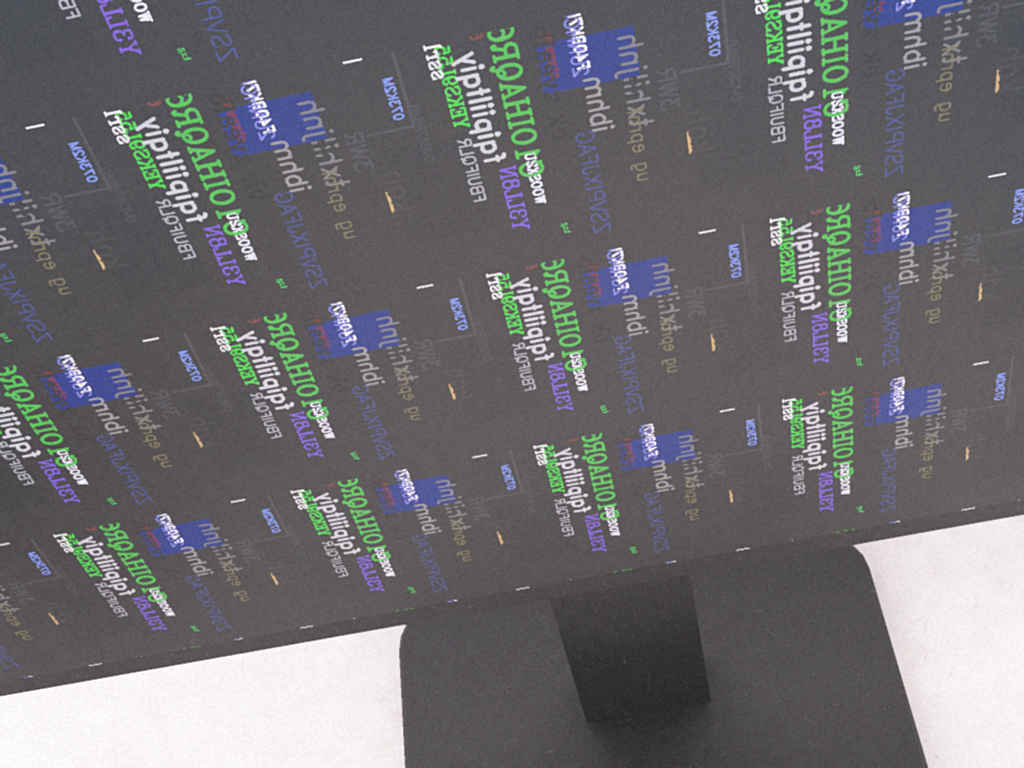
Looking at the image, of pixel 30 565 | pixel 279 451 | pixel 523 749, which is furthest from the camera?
pixel 523 749

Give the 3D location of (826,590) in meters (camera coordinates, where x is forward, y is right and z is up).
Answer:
(0.692, 0.142, -0.093)

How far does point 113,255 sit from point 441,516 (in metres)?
0.16

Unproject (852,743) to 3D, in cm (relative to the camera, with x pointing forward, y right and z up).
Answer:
(64.3, 14.3, -15.1)

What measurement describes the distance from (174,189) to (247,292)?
1.68 inches

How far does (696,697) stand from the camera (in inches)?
26.08

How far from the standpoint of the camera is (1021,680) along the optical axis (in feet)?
2.16

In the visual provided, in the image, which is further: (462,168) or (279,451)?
(279,451)

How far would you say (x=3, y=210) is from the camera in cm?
40.6

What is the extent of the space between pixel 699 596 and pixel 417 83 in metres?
0.38

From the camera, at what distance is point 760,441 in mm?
513

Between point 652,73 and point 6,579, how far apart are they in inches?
11.56

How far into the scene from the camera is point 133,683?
29.04 inches

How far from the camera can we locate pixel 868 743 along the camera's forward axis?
642 mm

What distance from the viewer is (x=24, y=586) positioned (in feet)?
1.76

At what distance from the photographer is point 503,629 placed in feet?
2.33

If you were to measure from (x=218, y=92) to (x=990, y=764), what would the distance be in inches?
17.26

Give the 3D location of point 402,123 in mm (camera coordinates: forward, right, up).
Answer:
(396, -28, 67)

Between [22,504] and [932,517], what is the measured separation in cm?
31.9

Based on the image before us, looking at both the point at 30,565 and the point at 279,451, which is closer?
the point at 279,451

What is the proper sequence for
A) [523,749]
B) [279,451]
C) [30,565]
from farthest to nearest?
[523,749] > [30,565] > [279,451]

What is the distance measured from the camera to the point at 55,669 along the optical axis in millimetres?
579

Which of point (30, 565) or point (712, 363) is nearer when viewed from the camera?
point (712, 363)
